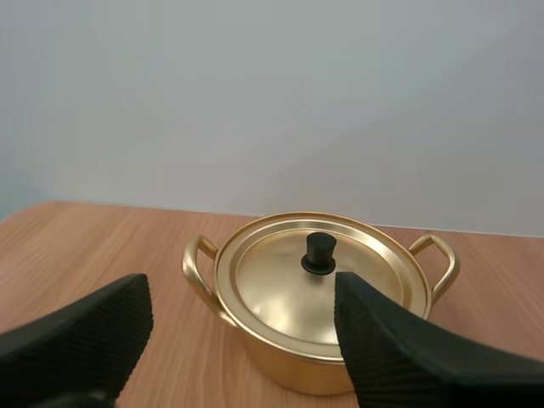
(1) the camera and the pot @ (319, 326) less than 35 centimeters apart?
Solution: Yes
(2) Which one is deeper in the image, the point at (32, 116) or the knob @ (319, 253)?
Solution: The point at (32, 116)
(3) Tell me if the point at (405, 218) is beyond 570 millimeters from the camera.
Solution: No
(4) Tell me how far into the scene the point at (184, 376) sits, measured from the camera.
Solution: Roughly 25.0 centimeters
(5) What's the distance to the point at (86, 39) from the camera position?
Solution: Roughly 35.0 centimeters
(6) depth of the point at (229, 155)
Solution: Roughly 41.2 centimeters
